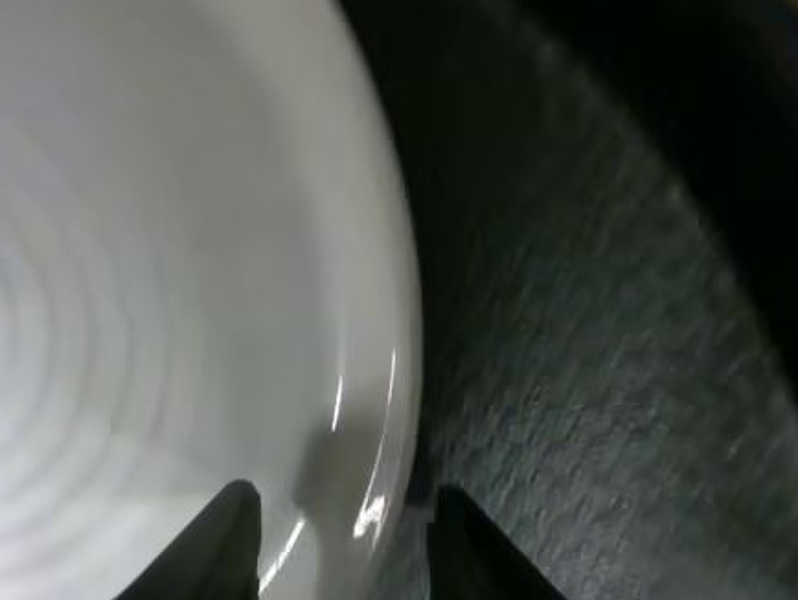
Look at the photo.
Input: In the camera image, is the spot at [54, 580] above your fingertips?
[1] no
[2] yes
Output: 1
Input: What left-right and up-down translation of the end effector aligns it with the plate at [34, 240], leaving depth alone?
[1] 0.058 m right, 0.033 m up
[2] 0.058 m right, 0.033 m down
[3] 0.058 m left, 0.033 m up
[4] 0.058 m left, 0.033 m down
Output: 3
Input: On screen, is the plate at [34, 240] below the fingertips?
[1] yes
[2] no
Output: 2
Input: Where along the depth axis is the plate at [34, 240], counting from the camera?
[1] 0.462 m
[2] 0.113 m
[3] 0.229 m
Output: 2
